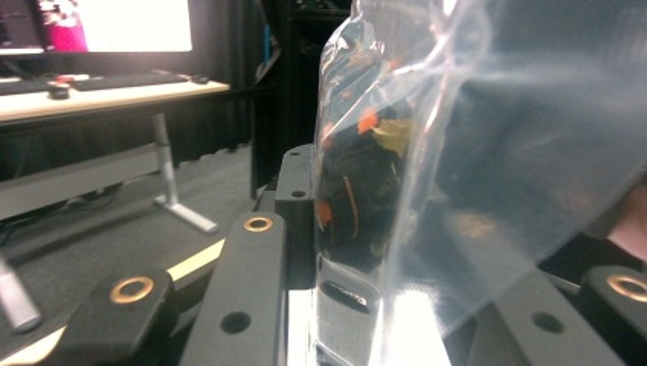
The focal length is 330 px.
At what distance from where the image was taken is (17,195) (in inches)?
52.83

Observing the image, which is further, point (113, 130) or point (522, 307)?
point (113, 130)

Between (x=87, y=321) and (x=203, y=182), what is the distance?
2274mm

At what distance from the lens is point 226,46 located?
7.737 feet

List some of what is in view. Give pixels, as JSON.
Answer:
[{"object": "bag", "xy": [426, 153]}]

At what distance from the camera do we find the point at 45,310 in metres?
1.226

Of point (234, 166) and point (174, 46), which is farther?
point (234, 166)

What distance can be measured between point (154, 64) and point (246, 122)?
1.023 m

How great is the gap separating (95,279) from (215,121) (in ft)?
4.641

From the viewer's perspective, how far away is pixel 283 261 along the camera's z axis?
6.7 centimetres

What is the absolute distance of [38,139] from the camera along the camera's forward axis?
155.8 centimetres

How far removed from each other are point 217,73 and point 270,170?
1183mm

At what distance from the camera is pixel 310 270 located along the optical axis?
0.088 m

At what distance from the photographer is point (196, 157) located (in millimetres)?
2448

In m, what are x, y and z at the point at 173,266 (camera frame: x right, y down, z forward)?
(-0.671, 0.370, 1.473)

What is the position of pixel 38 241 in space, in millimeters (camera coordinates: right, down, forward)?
(-1375, 282, 1587)

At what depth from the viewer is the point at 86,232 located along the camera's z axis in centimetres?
167.0

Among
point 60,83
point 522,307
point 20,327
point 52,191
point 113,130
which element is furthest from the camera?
point 113,130
